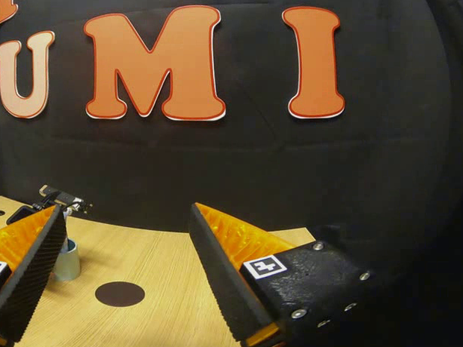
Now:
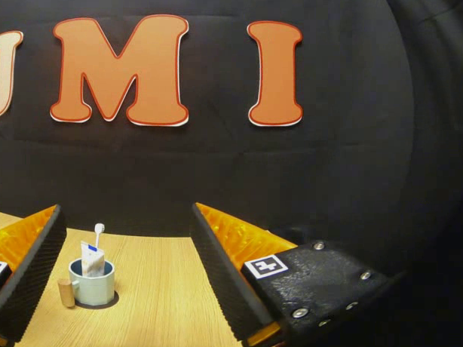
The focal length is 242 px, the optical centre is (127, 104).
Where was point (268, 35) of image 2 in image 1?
[305, 22]
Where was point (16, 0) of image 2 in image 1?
[44, 0]
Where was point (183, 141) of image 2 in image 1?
[221, 135]
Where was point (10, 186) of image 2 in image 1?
[50, 183]
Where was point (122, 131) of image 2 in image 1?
[158, 127]
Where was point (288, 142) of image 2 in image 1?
[330, 135]
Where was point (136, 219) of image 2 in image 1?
[175, 215]
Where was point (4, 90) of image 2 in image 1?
[41, 89]
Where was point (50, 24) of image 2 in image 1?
[80, 22]
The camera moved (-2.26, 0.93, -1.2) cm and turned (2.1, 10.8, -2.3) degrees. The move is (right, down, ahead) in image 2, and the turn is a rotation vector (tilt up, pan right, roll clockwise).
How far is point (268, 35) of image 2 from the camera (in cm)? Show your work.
Same point in image 1: (305, 22)
Lens distortion: too large to triangulate
Depth ≈ 50.3 cm
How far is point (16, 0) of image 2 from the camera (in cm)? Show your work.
Same point in image 1: (44, 0)
Lens distortion: too large to triangulate
Depth ≈ 67.7 cm
